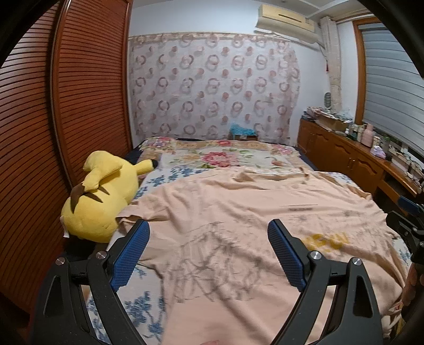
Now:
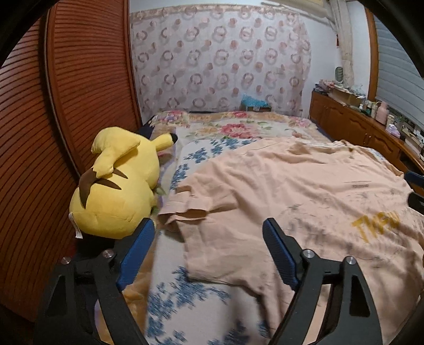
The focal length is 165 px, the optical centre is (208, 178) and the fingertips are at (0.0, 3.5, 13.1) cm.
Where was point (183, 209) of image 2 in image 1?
[128, 215]
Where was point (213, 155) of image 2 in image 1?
[168, 181]
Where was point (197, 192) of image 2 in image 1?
[143, 206]
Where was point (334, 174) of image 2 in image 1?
[272, 199]
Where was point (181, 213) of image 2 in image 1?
[127, 217]
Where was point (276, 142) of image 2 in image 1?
[224, 171]
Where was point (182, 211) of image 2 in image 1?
[128, 216]
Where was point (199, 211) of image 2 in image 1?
[137, 217]
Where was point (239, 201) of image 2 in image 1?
[170, 215]
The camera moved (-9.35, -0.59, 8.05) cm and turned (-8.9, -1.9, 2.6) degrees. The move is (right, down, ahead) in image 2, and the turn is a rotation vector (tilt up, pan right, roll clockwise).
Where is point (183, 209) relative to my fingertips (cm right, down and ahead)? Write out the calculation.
In image 1: (128, 215)
Lens distortion: too large to triangulate
Estimated depth ≈ 17.5 cm
Right of the camera = (x − centre x) × depth ÷ focal length = (183 − 208) × 17.5 ÷ 165 = -2.7 cm
Down from the camera = (y − centre y) × depth ÷ focal length = (209 − 178) × 17.5 ÷ 165 = 3.3 cm
From the fingertips = (right, down, depth) − fingertips = (-2.7, 3.3, 17.5) − (0.0, 3.5, 13.1) = (-2.7, -0.2, 4.4) cm
Between the fingers? no
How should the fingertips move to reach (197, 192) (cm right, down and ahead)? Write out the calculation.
In image 1: (143, 206)
Lens distortion: too large to triangulate
Estimated depth ≈ 21.0 cm
Right of the camera = (x − centre x) × depth ÷ focal length = (197 − 208) × 21.0 ÷ 165 = -1.4 cm
Down from the camera = (y − centre y) × depth ÷ focal length = (192 − 178) × 21.0 ÷ 165 = 1.8 cm
From the fingertips = (right, down, depth) − fingertips = (-1.4, 1.8, 21.0) − (0.0, 3.5, 13.1) = (-1.4, -1.7, 7.9) cm
Between the fingers? no
